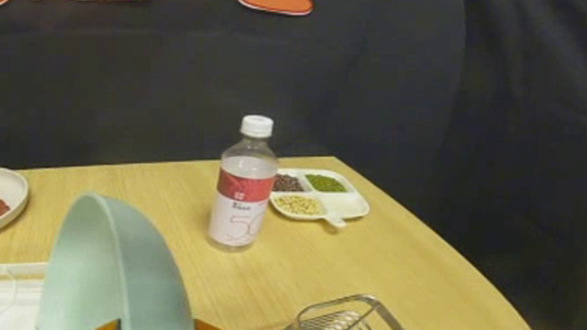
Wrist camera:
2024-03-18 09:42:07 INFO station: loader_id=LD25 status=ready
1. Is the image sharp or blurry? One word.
Blurry
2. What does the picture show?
A light wooden table against a dark backdrop holds a clear bottle, a white divided dish of beans or grains, a wire utensil and part of a white dish, with a pale green curved object close to the camera.
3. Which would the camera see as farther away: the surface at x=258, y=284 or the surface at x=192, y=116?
surface at x=192, y=116
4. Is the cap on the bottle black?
No, it's white.
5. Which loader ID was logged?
The logged loader ID is LD25.
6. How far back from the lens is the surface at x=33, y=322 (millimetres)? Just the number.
215
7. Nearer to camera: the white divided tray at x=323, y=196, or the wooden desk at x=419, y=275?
wooden desk
